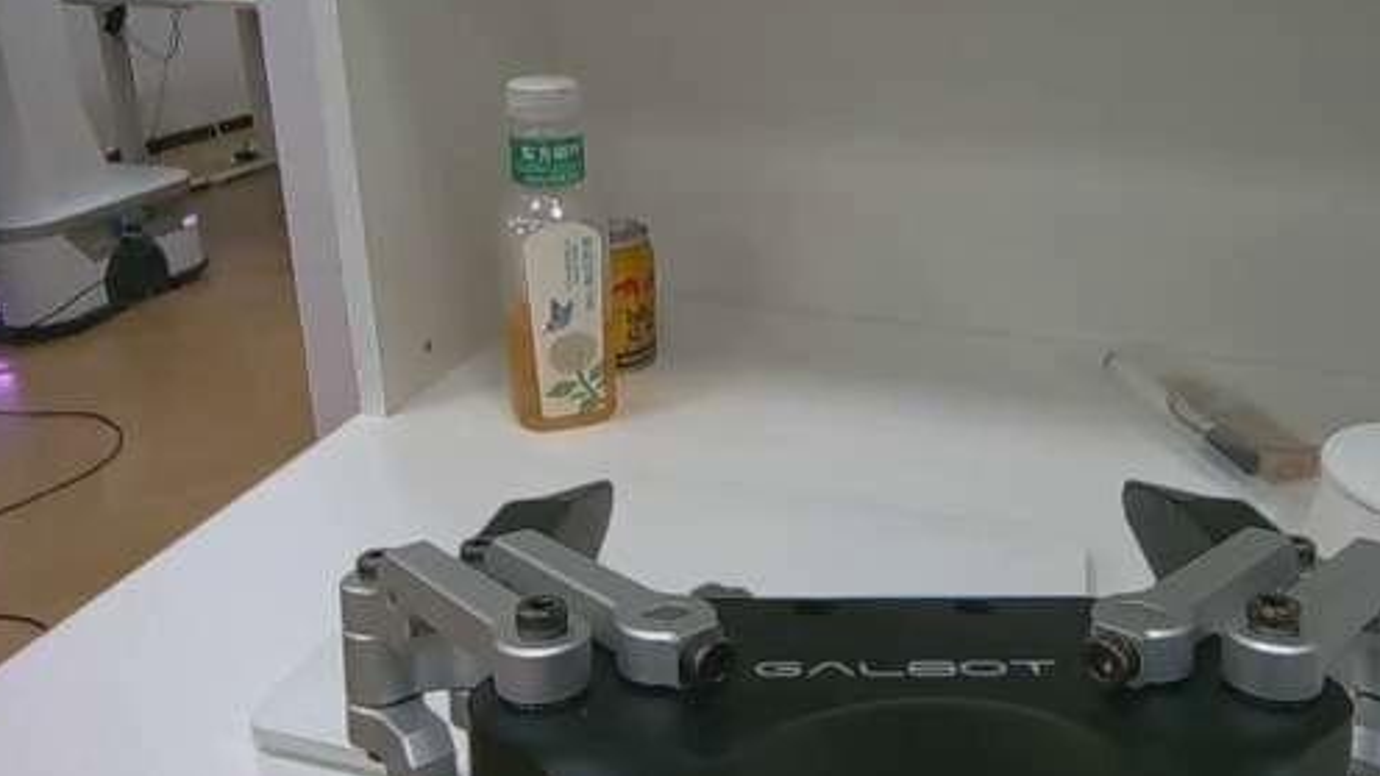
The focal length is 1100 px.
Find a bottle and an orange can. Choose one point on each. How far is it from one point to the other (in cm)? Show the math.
Bottle: at (560, 276), depth ≈ 61.2 cm
Orange can: at (632, 257), depth ≈ 69.7 cm
Difference across the image ≈ 2.8 cm
Depth difference = 69.7 - 61.2 = 8.5 cm
Straight-line distance = √(difference across the image² + depth difference²) = √(2.8² + 8.5²) = 8.9 cm
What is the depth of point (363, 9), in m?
0.60
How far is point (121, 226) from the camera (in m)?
2.69
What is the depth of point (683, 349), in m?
0.76
